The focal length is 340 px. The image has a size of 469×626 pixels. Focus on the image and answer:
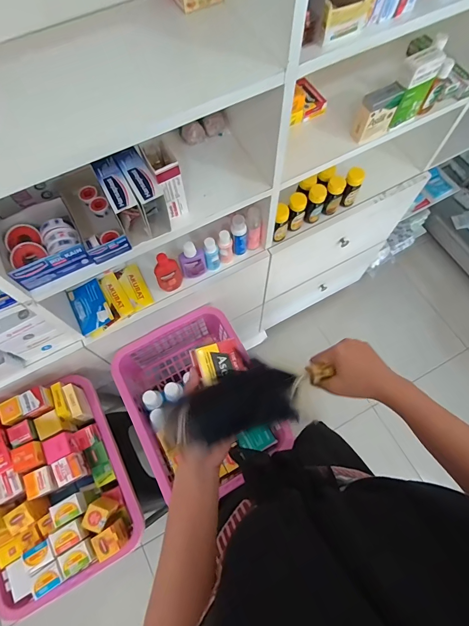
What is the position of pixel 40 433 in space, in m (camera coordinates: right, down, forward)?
(-0.406, 0.252, 0.717)

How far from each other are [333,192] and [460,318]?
104.2 cm

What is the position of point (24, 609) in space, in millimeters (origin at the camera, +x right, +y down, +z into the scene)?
(-415, 586, 680)

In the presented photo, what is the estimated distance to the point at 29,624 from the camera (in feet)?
3.751

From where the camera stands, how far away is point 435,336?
1.541 meters

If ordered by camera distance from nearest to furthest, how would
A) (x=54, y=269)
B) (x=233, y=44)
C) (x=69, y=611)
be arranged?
(x=233, y=44) < (x=54, y=269) < (x=69, y=611)

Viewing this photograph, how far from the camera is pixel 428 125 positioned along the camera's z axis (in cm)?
86.1

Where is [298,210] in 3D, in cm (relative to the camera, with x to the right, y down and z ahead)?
(14.8, -23.8, 80.0)

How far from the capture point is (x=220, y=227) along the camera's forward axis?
881 millimetres

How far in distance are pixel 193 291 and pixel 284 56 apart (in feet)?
1.759

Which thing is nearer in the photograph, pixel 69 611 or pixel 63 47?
pixel 63 47

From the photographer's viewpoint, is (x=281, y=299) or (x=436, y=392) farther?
(x=436, y=392)

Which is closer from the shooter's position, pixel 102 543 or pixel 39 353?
pixel 102 543

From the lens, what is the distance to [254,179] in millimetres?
674

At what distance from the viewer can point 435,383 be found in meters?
1.584

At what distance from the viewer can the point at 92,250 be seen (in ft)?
1.874

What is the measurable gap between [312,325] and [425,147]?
74.5cm

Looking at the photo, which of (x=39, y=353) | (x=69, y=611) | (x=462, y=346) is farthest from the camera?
(x=462, y=346)

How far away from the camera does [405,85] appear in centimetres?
61.9

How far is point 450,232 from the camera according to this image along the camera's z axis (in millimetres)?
1491

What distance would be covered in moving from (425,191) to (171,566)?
1403mm

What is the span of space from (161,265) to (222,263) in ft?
0.535

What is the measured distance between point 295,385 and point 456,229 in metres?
1.437
